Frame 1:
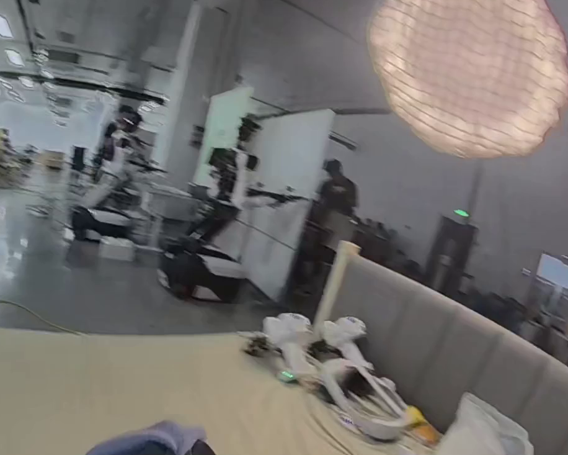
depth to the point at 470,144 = 1.33 m
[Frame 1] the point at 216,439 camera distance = 0.61 m
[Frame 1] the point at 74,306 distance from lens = 1.94 m
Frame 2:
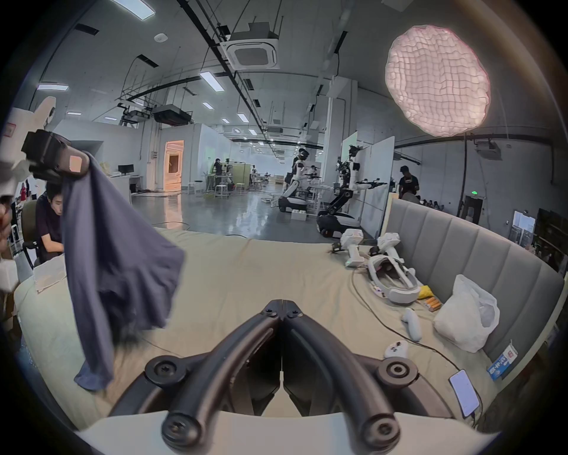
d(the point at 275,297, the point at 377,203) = 2.73 m
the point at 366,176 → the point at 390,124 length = 4.68 m
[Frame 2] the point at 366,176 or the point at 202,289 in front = The point at 202,289
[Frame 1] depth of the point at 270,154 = 3.69 m
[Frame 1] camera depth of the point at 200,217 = 2.84 m
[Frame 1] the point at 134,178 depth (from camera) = 3.78 m
